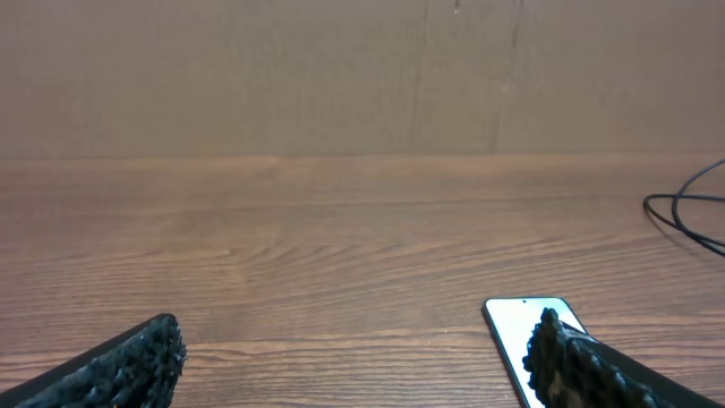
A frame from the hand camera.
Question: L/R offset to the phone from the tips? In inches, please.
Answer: Approximately 5.1 inches to the right.

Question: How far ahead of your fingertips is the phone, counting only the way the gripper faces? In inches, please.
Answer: About 6.8 inches along the axis.

